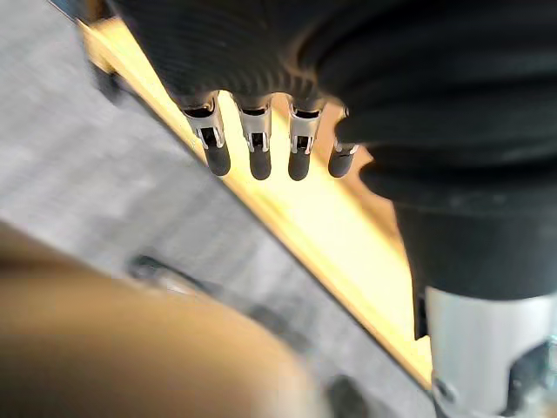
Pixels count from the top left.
> What's the distance between pixel (99,391) and pixel (119,320), in inches? Return JSON.
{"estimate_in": 1.0}
> what is distance between pixel (49,369) and pixel (10,347)
Give it in inches. Return JSON.
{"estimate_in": 0.6}
> Which one is closer to the lens, pixel (13,120) or pixel (119,320), in this image? Return JSON.
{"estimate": "pixel (119,320)"}
> Of pixel (135,388) and pixel (167,32), which lies nearer to the camera? Return JSON.
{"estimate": "pixel (167,32)"}
> Pixel (49,369) — depth, in inches? Return JSON.
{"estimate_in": 3.4}
